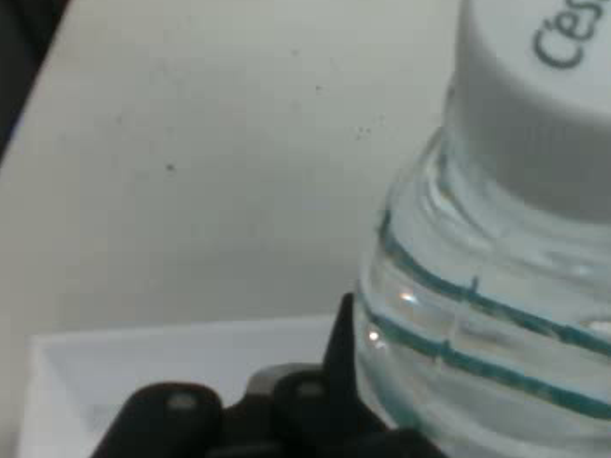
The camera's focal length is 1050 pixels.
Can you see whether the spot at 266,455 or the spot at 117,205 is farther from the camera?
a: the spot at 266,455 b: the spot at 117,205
b
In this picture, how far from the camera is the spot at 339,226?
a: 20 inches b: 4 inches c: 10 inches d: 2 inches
a
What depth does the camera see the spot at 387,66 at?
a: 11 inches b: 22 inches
b
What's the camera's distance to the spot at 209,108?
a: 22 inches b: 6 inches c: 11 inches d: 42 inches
a
